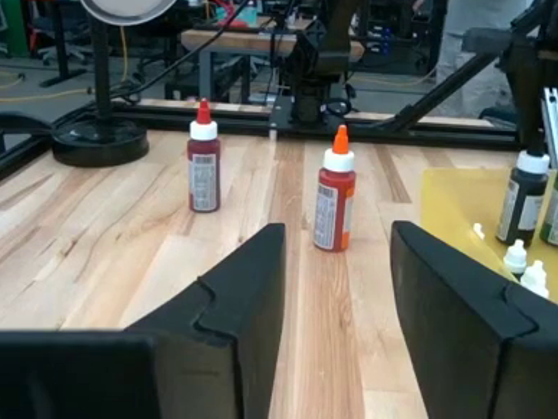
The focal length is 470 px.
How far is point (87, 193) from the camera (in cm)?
53.2
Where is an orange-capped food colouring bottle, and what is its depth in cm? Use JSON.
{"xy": [335, 173], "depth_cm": 42.2}
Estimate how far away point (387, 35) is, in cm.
323.1
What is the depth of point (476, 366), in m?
0.07
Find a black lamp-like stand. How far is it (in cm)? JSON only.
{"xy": [102, 140], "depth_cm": 61.5}
